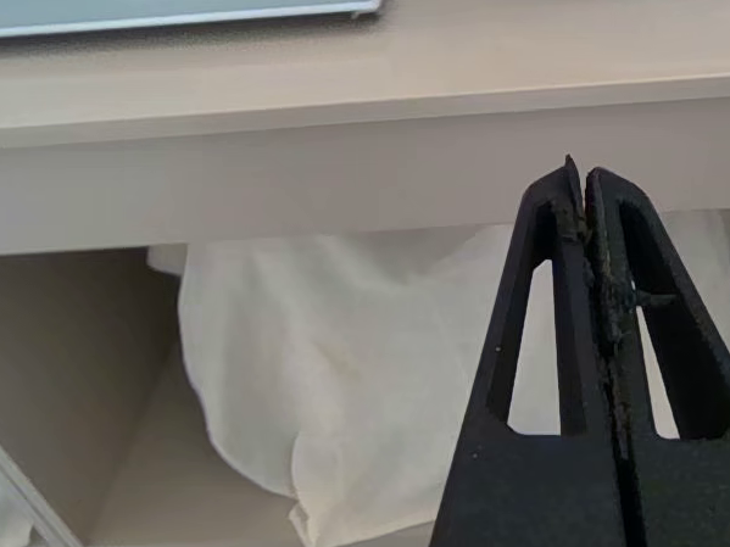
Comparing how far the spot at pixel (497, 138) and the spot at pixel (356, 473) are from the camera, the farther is the spot at pixel (356, 473).
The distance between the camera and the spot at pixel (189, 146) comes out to 49.7 centimetres.
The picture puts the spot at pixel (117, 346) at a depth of 94.8 centimetres.
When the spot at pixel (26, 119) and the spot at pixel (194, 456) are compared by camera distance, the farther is the spot at pixel (194, 456).
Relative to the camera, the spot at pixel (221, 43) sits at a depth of 53.9 centimetres.
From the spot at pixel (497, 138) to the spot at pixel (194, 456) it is 59.5 centimetres.
